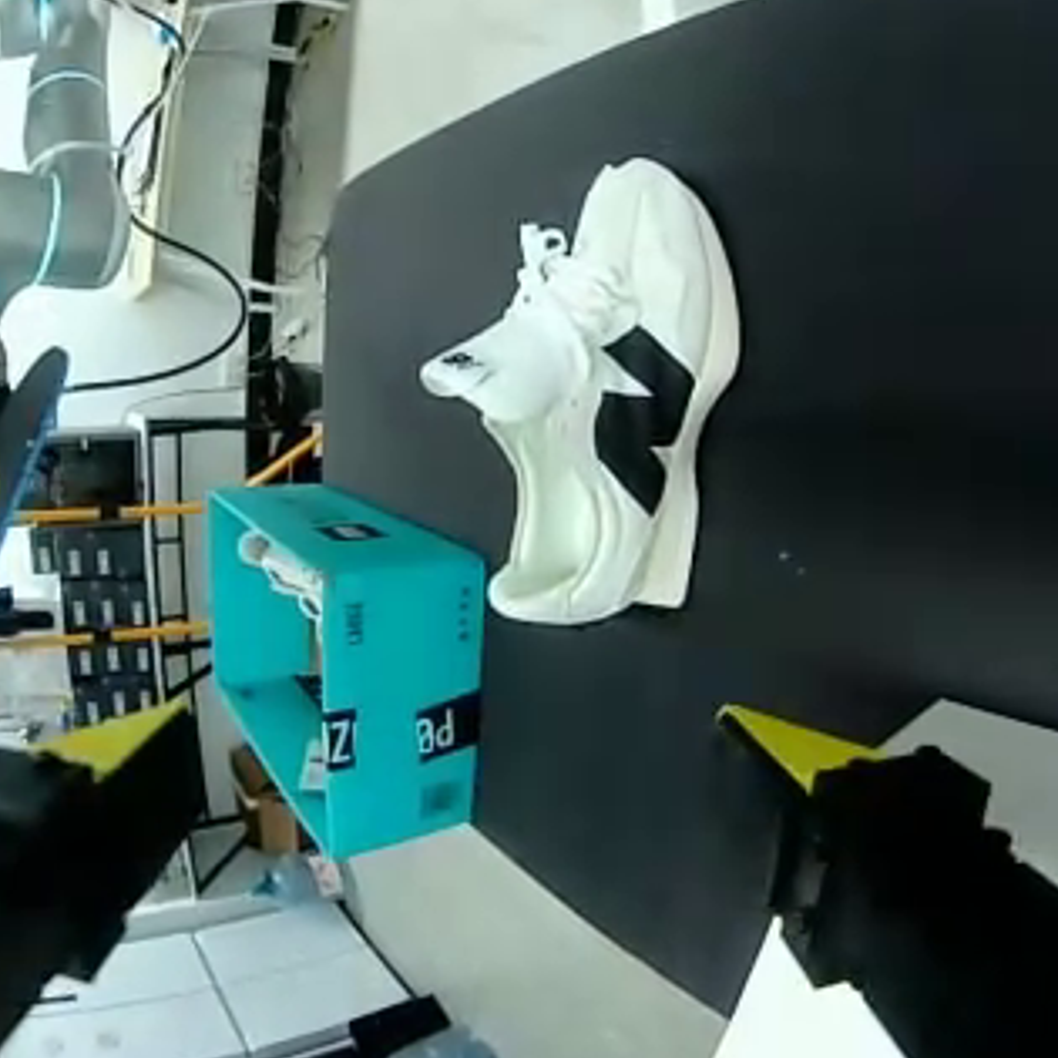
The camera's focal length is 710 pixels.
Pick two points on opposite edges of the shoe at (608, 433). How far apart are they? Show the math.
True size ≈ 25.3 cm
Opposite edges: (547, 229), (660, 605)
Size in pixels = √((660 − 547)² + (605 − 229)²) = 393 px
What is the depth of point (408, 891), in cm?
248.9
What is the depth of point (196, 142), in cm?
312.3
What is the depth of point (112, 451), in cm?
270.5
